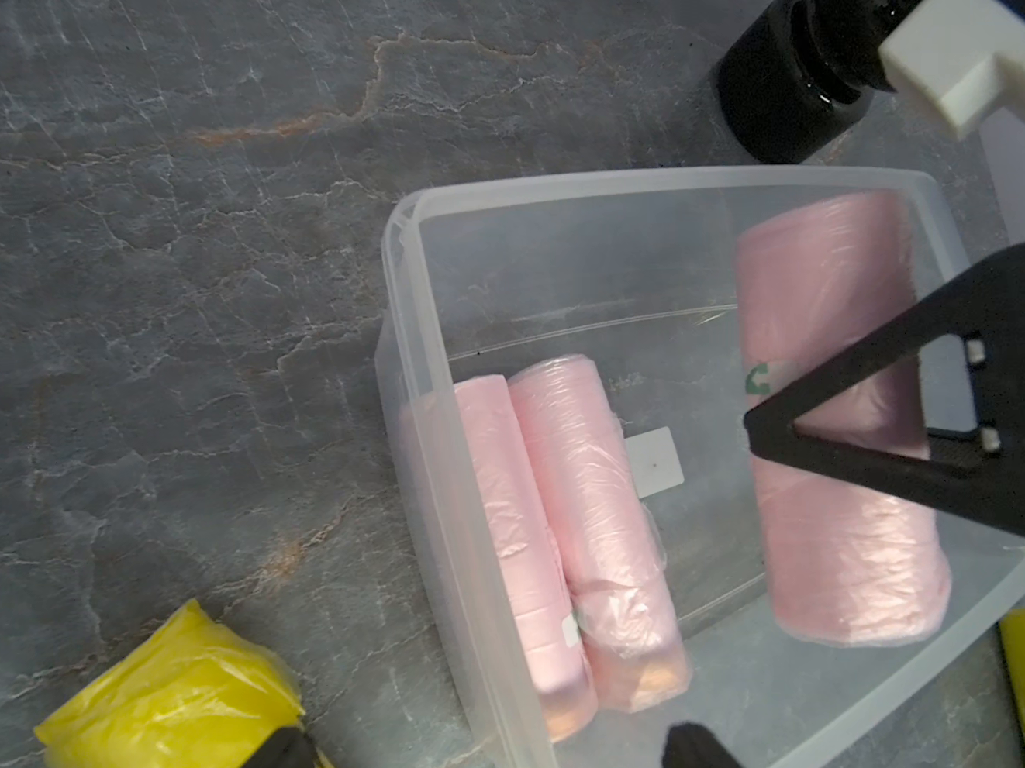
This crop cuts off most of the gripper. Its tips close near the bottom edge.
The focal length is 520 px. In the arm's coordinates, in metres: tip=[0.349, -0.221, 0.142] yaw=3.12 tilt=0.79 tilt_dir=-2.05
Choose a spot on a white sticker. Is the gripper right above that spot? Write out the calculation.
White sticker: at (652, 447)
Where the gripper would land: (349, 664)
Gap right in the picture ~ 0.157 m
Gap up in the picture ~ 0.096 m
Picture right, in the arm's axes = (cos(yaw), sin(yaw)) = (cos(3.12), sin(3.12)) = (-1.000, 0.022)
Picture up, in the arm's axes = (-sin(yaw), cos(yaw)) = (-0.022, -1.000)
Move = gap right * picture right + gap up * picture up = 0.157 * (-1.000, 0.022) + 0.096 * (-0.022, -1.000) = (-0.159, -0.093) m
Goal = tip + move = (0.349, -0.221) + (-0.159, -0.093) = (0.190, -0.314) m
Distance to move = sqrt((-0.159)**2 + (-0.093)**2) = 0.184 m
Lined up (within 0.02 m)? 0.184 >= 0.02, so no
